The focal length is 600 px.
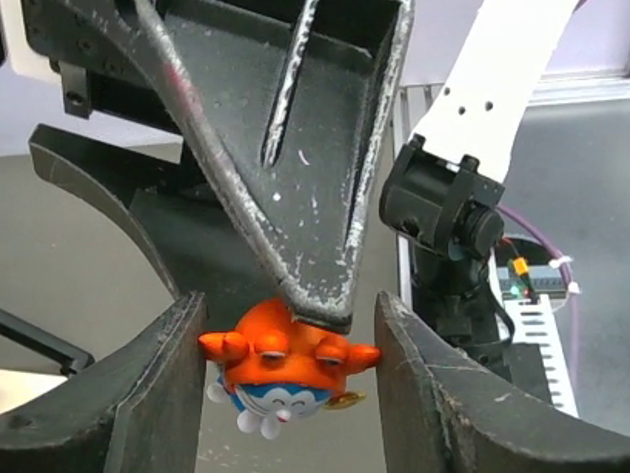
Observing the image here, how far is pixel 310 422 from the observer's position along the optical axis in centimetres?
49.0

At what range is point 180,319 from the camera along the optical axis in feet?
0.409

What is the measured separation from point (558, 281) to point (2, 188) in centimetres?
66.4

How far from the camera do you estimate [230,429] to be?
494 millimetres

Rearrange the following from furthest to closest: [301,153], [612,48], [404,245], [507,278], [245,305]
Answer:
[612,48] > [404,245] > [507,278] > [245,305] > [301,153]

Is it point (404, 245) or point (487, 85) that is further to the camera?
point (404, 245)

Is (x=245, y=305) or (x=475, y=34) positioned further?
(x=475, y=34)

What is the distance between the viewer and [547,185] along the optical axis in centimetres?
63.4

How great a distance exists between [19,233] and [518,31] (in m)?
0.578

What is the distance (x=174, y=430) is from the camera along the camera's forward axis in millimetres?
105

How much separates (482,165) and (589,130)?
31.6 centimetres

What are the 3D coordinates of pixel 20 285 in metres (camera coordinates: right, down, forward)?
(-0.319, 0.053, 0.635)

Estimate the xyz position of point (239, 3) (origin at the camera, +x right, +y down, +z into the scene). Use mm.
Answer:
(-19, -57, 146)

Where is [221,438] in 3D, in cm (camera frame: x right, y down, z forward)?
(-7.7, 16.5, 48.9)

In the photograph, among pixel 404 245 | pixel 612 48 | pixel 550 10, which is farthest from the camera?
pixel 612 48

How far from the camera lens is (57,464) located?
0.055 metres

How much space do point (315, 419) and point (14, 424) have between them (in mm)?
440

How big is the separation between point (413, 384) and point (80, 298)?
577 mm

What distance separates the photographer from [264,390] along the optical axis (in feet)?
0.432

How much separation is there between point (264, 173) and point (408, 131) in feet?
2.031

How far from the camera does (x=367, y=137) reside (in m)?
0.137

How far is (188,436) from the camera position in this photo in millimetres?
119

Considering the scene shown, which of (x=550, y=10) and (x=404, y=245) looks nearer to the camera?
(x=550, y=10)
